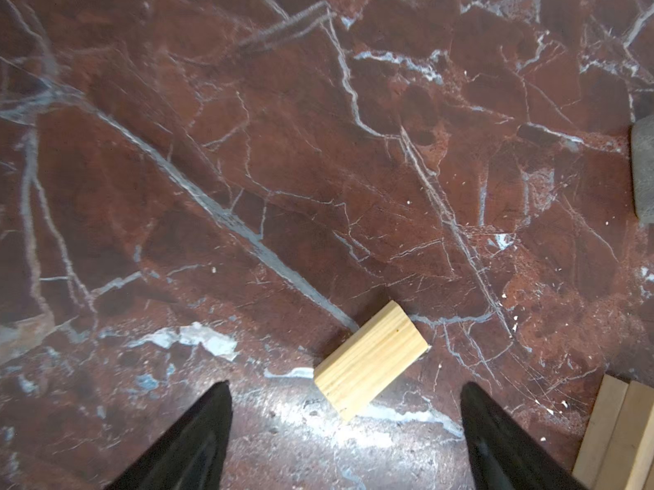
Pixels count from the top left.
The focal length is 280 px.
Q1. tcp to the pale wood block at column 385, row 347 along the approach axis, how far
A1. Approximately 5.1 cm

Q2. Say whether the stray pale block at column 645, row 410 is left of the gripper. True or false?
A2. False

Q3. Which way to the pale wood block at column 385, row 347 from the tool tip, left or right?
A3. Right

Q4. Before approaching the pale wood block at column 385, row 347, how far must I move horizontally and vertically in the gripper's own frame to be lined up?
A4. Right by 2.1 cm; down by 2.9 cm

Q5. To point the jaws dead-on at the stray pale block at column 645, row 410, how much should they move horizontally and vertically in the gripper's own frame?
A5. Right by 17.3 cm; down by 6.5 cm

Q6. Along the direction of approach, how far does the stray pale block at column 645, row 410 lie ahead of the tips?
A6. Approximately 3.9 cm

